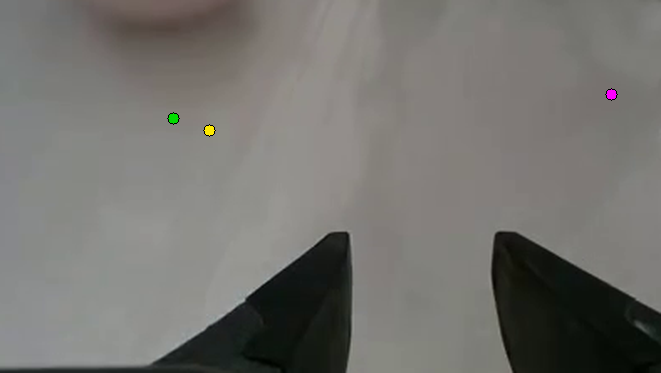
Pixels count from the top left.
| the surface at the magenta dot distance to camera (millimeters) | 484 |
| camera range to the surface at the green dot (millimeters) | 421 |
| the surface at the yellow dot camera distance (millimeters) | 417 |
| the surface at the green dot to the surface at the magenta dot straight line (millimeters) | 387 |
